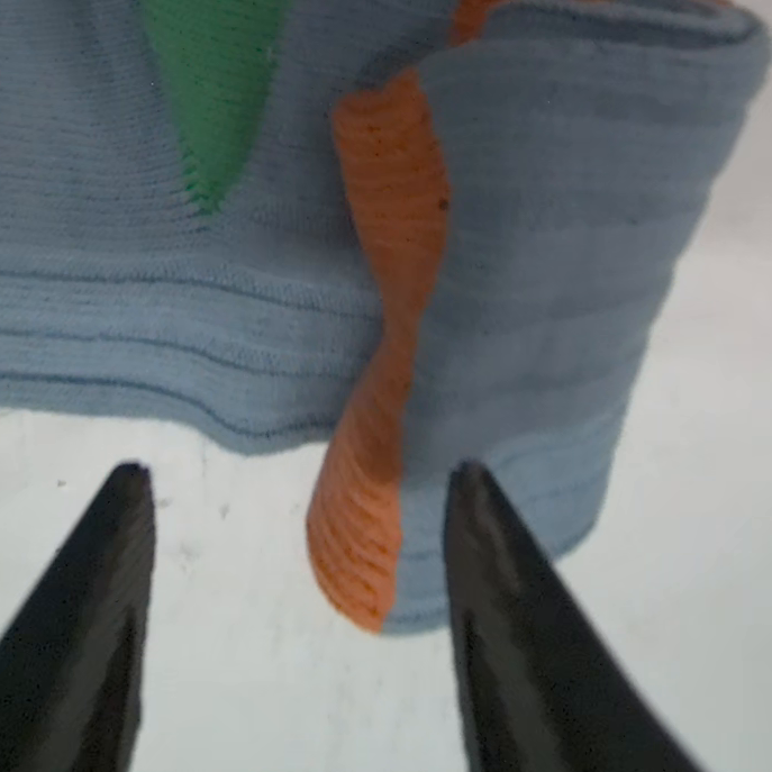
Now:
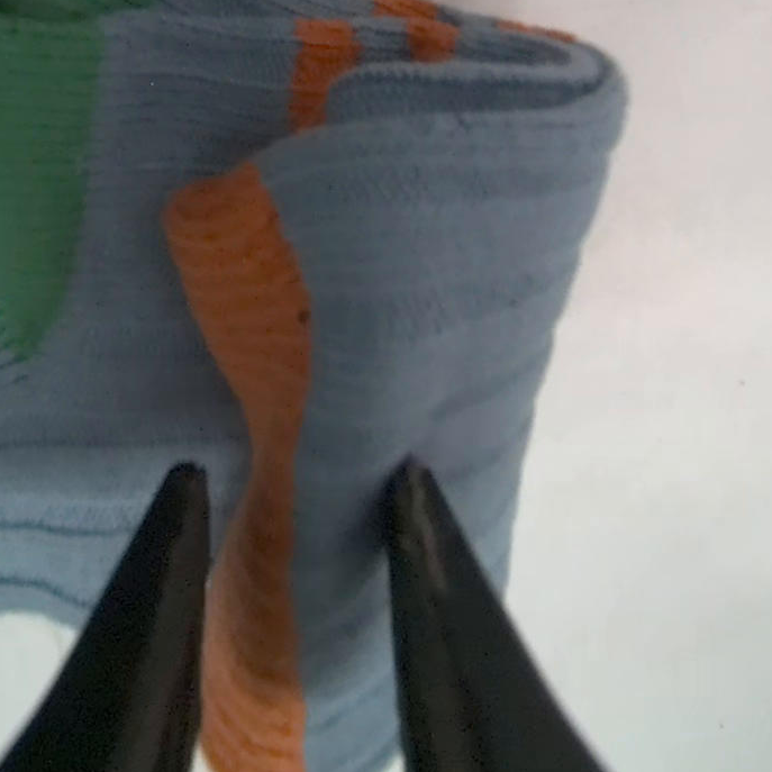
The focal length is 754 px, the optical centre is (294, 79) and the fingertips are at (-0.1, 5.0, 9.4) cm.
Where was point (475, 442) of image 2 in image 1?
[585, 352]
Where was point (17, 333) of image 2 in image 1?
[204, 189]
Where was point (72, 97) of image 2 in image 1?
out of view
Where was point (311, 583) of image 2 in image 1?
[420, 428]
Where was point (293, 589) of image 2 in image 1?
[404, 429]
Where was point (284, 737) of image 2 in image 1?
[381, 555]
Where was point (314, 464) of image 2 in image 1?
[436, 328]
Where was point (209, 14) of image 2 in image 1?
out of view
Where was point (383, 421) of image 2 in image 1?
[500, 298]
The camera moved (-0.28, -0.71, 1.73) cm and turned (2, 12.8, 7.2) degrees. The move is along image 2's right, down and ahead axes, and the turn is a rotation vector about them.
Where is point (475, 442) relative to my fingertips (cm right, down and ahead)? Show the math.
In image 1: (585, 352)
Lens distortion: small
Corrected for the turn = (585, 352) rotated by (-2, -12.8, -7.2) degrees = (438, 337)
Disparity in y = 337 - 442 = -105 px
Pixels from centre = 337 - 79 = 258 px
Depth = (focal length * move down - pixels from centre * move ahead) / disparity = (754 * (-0.71) - 258 * 1.73) / (-105) = (-535.34 - 446.34) / (-105) = -981.68 / (-105) = 9.3 cm
Right of the camera ~ 2.3 cm
Down from the camera ~ 4.2 cm
Offset = (right, down, depth) - fingertips = (2.3, 4.2, 9.3) - (-0.1, 5.0, 9.4) = (2.4, -0.8, -0.1) cm
Is that point where the fingertips would close? maybe
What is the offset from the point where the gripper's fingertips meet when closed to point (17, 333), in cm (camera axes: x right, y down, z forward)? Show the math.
In image 1: (204, 189)
Lens distortion: small, but non-square pixels can throw off triangulation
Estimated depth ~ 10.7 cm
Right of the camera ~ -3.9 cm
Down from the camera ~ 3.4 cm
Offset = (right, down, depth) - fingertips = (-3.9, 3.4, 10.7) - (-0.1, 5.0, 9.4) = (-3.8, -1.6, 1.3) cm
Is that point where the fingertips would close? no
